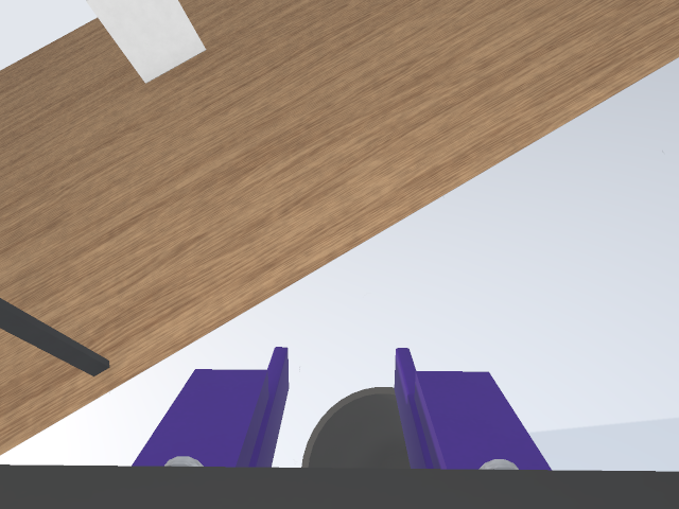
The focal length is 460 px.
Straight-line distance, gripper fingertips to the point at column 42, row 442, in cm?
35.6
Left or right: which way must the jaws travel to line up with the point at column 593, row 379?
right
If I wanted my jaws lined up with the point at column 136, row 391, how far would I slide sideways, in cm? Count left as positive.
15.9
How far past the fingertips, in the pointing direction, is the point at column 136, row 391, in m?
0.220
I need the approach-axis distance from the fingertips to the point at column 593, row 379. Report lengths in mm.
143
